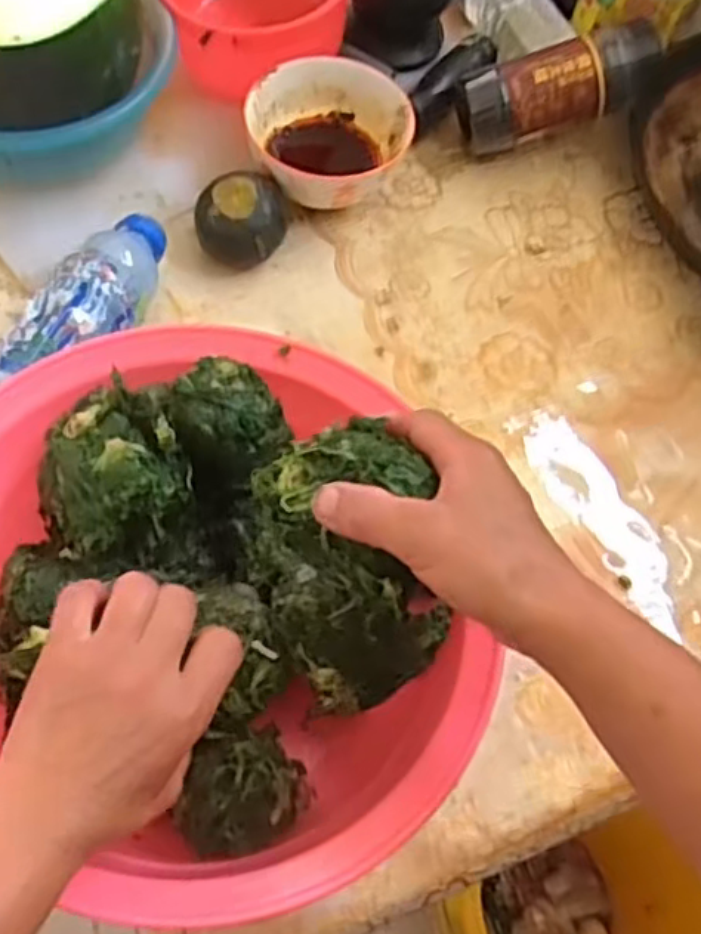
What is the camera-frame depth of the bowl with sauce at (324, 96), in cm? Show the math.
Opposite edges: (244, 126), (416, 126)
Actual size across the view ≈ 13.8 cm
Size in the image = 416 − 244 = 172 px
Focal length ≈ 870 px
Depth = focal length × actual size ÷ size in the image = 870 × 13.8 ÷ 172 = 69.8 cm
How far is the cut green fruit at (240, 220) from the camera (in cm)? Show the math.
Opposite edges: (241, 170), (241, 270)
Actual size across the view ≈ 7.9 cm
Size in the image = 270 − 170 = 100 px
Depth = focal length × actual size ÷ size in the image = 870 × 7.9 ÷ 100 = 68.7 cm
